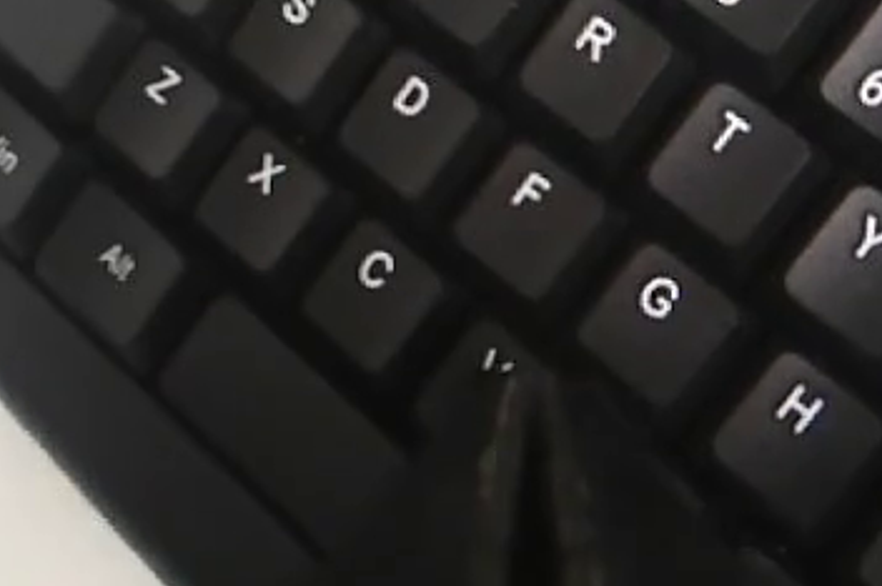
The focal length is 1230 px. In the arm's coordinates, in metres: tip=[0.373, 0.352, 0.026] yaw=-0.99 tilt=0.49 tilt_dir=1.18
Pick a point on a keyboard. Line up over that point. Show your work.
Keyboard: at (362, 23)
Spot straight below the gripper: (576, 486)
Offset right in the image: about -0.028 m
Offset up in the image: about 0.054 m
Image right, in the arm's axes = (cos(yaw), sin(yaw)) = (cos(-0.99), sin(-0.99)) = (0.549, -0.836)
Image up, in the arm's axes = (-sin(yaw), cos(yaw)) = (0.836, 0.549)
Move = offset right * image right + offset up * image up = -0.028 * (0.549, -0.836) + 0.054 * (0.836, 0.549) = (0.030, 0.053) m
New position = tip + move = (0.373, 0.352) + (0.030, 0.053) = (0.403, 0.405) m
Length of the move = sqrt(0.030^2 + 0.053^2) = 0.061 m
Lined up to begin with (within 0.02 m)? 0.061 >= 0.02, so no
